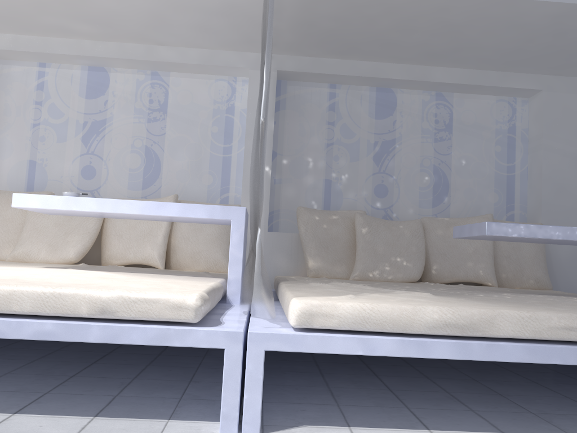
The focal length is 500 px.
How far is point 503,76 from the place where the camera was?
374 cm

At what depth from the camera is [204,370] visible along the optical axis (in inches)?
88.4

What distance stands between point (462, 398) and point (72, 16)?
3160 mm

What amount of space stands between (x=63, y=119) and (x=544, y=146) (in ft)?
11.8

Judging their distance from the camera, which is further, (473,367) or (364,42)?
(364,42)

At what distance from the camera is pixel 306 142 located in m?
3.82

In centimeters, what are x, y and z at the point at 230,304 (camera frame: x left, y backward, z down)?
(26, -226, 40)

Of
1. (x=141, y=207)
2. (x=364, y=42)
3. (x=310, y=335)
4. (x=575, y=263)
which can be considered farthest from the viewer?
(x=575, y=263)

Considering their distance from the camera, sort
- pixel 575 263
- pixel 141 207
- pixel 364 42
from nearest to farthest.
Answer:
pixel 141 207
pixel 364 42
pixel 575 263

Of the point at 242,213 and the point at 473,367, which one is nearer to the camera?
the point at 242,213

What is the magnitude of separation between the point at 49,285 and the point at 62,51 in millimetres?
2609

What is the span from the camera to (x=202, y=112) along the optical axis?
380cm

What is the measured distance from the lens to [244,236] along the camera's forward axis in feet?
7.62

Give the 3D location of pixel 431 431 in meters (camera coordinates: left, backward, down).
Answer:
(-0.45, -1.59, 0.68)

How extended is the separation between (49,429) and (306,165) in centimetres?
271

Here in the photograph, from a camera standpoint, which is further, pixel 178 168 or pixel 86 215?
pixel 178 168

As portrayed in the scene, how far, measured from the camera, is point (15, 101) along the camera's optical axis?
3726mm

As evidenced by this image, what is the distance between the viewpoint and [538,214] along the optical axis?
12.2ft

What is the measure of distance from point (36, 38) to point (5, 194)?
1.14 metres

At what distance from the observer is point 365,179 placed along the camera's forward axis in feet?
12.5

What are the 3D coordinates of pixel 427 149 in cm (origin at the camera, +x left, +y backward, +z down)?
(-107, -387, -52)

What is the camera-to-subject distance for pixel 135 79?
3787 mm

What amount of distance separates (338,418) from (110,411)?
75cm
